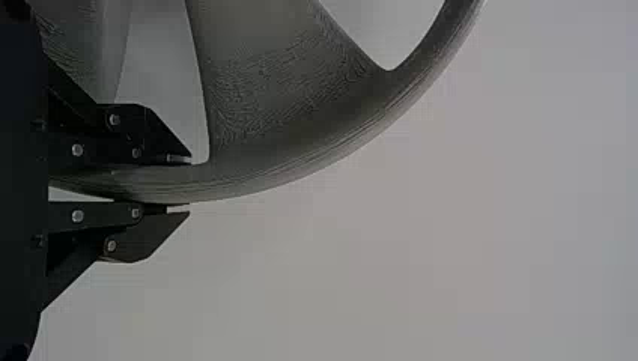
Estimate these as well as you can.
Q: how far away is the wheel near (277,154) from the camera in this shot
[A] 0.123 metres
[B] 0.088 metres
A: A
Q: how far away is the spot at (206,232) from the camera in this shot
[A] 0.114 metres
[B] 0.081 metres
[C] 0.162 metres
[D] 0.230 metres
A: D
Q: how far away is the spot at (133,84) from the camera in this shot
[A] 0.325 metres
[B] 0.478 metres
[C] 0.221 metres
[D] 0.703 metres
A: C
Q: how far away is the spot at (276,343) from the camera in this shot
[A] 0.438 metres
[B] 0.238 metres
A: B
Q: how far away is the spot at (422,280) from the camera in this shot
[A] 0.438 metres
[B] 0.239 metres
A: B
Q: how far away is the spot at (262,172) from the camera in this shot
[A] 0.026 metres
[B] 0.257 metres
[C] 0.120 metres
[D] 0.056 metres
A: C
